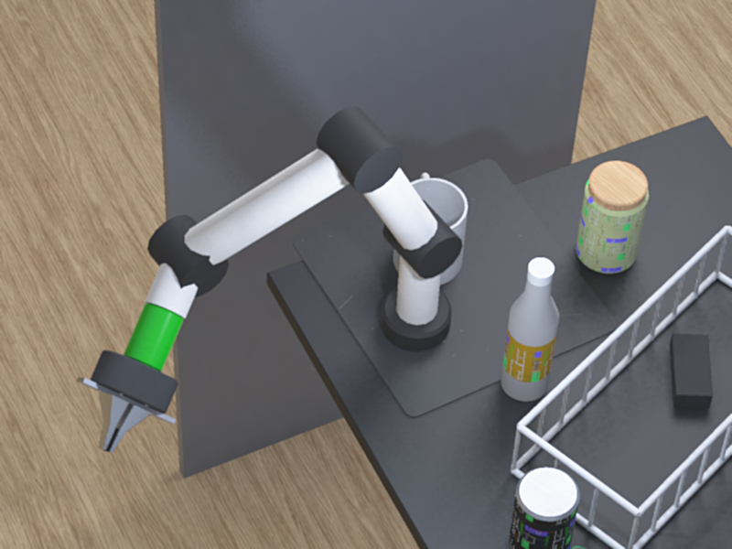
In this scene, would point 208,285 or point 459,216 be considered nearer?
point 208,285

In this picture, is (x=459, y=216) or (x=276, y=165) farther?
(x=276, y=165)

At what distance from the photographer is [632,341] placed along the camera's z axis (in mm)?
2965

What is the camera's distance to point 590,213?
9.875ft

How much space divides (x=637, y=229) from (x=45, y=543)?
1312 millimetres

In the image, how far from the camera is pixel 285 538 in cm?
389.3

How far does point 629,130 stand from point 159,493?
1182 millimetres

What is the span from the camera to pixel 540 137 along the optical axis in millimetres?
3691

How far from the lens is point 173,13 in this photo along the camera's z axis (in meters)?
3.099

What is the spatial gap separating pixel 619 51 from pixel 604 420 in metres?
1.776

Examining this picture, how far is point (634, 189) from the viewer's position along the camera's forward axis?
299.0 centimetres

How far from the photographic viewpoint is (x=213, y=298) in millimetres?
3615

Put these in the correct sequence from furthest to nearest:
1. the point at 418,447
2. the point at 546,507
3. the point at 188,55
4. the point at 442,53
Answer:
1. the point at 442,53
2. the point at 188,55
3. the point at 418,447
4. the point at 546,507

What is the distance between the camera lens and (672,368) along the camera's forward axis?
297.3cm

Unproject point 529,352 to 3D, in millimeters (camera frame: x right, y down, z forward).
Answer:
(198, 95, 2873)

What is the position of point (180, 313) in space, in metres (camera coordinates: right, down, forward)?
(-0.217, 0.046, 2.777)

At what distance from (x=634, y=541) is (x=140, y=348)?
634 mm
